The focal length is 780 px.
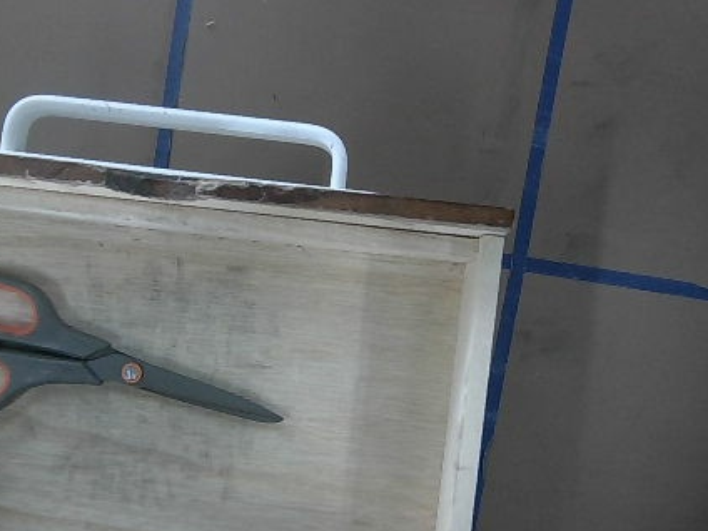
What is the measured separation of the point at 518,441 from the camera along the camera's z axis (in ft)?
1.699

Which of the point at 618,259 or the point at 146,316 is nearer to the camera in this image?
the point at 146,316

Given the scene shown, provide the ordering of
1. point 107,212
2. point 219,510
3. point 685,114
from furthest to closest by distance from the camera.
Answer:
point 685,114 → point 219,510 → point 107,212

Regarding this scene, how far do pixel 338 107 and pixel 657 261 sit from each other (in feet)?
0.758

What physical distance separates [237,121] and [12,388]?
0.177 meters

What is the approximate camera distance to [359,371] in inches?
15.75

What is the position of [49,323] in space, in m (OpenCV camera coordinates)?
(-0.156, 0.030, 0.393)

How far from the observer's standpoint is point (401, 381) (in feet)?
1.312

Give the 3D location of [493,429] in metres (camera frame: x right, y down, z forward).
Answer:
(0.094, 0.111, 0.518)

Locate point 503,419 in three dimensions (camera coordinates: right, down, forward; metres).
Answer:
(0.100, 0.104, 0.517)

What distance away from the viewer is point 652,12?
505mm

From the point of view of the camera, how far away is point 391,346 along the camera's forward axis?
40.1 centimetres

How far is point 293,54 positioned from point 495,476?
31.1 cm

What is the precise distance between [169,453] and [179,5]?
0.950 ft

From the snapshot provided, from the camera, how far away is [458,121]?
51.0 cm

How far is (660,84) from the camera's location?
1.662 feet

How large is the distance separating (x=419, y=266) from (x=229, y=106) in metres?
0.190

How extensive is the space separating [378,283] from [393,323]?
0.073 ft

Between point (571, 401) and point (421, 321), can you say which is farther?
point (571, 401)

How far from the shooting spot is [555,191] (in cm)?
51.1

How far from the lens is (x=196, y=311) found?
0.402 metres

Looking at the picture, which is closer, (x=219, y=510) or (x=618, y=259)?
(x=219, y=510)

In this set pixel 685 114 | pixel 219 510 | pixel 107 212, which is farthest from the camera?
pixel 685 114
